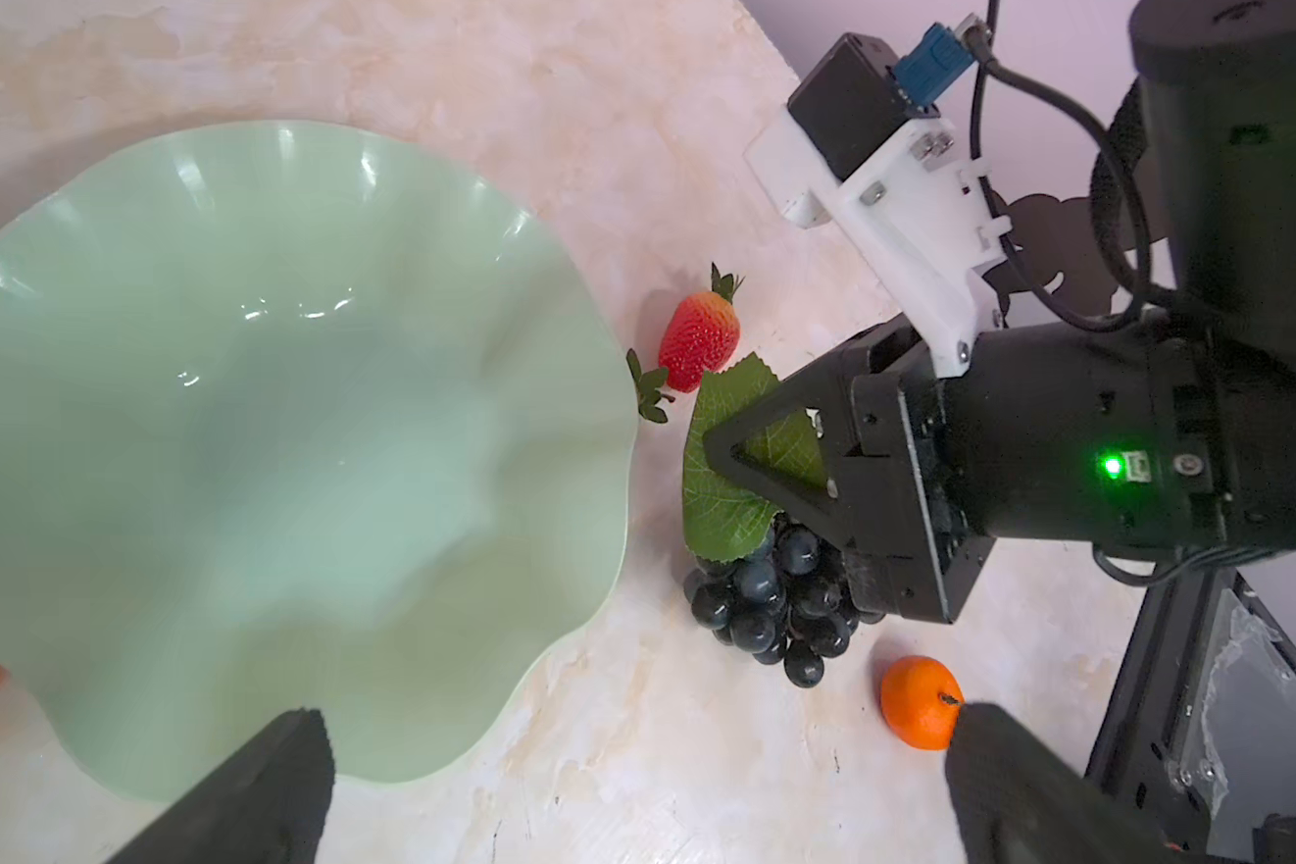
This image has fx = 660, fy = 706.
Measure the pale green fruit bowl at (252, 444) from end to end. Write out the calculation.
Real size ≈ 21.3 cm
Edge pixels: (15, 217), (516, 688)
Apparent size = √((516 − 15)² + (688 − 217)²) = 688 px
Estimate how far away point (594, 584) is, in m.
0.25
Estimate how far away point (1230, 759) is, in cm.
44.9
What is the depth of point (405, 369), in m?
0.31
